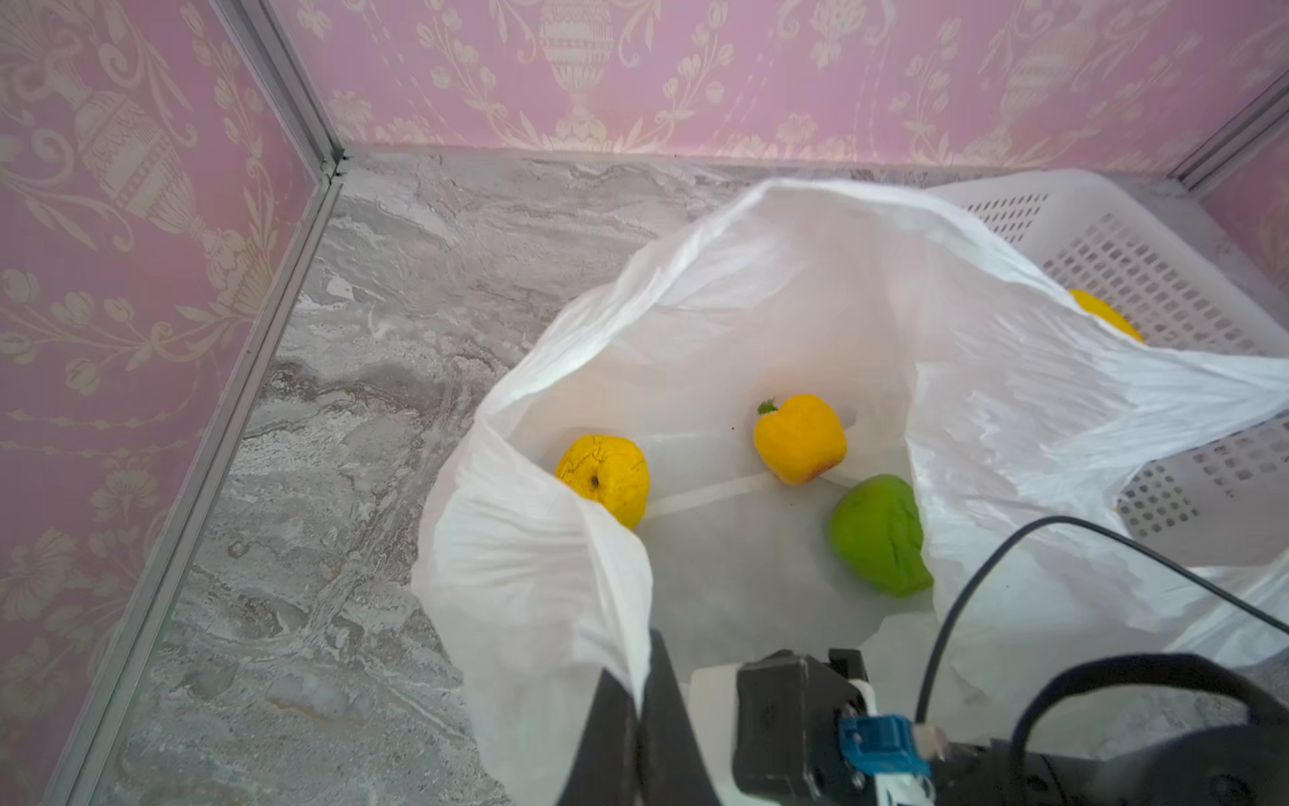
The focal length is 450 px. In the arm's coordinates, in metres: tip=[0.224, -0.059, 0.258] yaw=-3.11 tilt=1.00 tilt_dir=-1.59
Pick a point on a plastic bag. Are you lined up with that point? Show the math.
Plastic bag: pixel (1071, 393)
Going straight down, the gripper lands at: (606, 676)
Error right in the image ≈ 0.196 m
Error up in the image ≈ 0.095 m
Image right, in the arm's axes = (cos(yaw), sin(yaw)) = (cos(-3.11), sin(-3.11)) = (-1.000, -0.032)
Image up, in the arm's axes = (-sin(yaw), cos(yaw)) = (0.032, -1.000)
Move = error right × image right + error up × image up = 0.196 × (-1.000, -0.032) + 0.095 × (0.032, -1.000) = (-0.193, -0.101) m
Goal = tip + move = (0.224, -0.059) + (-0.193, -0.101) = (0.031, -0.160) m
Distance to move = √((-0.193)² + (-0.101)²) = 0.218 m
Lined up (within 0.02 m)? 0.218 ≥ 0.02, so no
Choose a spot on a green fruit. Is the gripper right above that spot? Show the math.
Green fruit: pixel (875, 530)
Going straight down, the gripper lands at: (606, 676)
Error right in the image ≈ 0.184 m
Error up in the image ≈ 0.079 m
Image right, in the arm's axes = (cos(yaw), sin(yaw)) = (cos(-3.11), sin(-3.11)) = (-1.000, -0.032)
Image up, in the arm's axes = (-sin(yaw), cos(yaw)) = (0.032, -1.000)
Move = error right × image right + error up × image up = 0.184 × (-1.000, -0.032) + 0.079 × (0.032, -1.000) = (-0.181, -0.085) m
Goal = tip + move = (0.224, -0.059) + (-0.181, -0.085) = (0.043, -0.144) m
Distance to move = √((-0.181)² + (-0.085)²) = 0.200 m
Lined up (within 0.02 m)? 0.200 ≥ 0.02, so no
